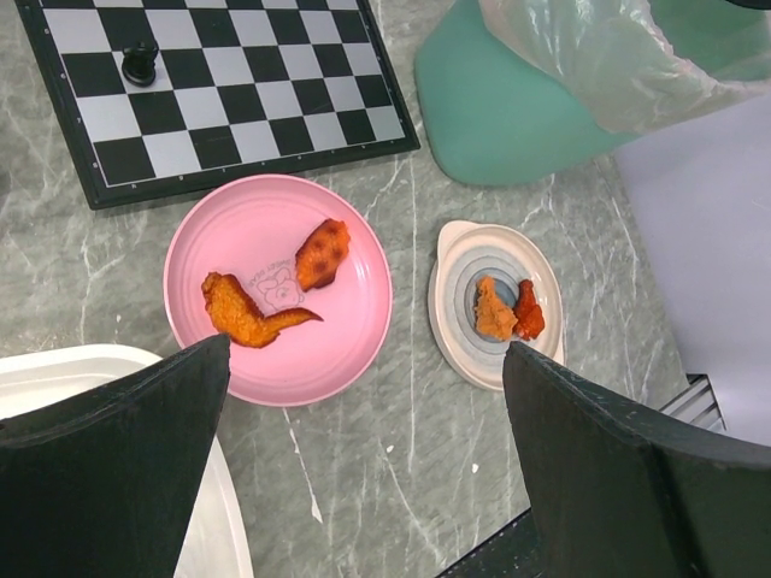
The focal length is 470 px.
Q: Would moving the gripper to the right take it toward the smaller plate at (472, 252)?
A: yep
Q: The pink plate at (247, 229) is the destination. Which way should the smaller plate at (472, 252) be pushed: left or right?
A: left
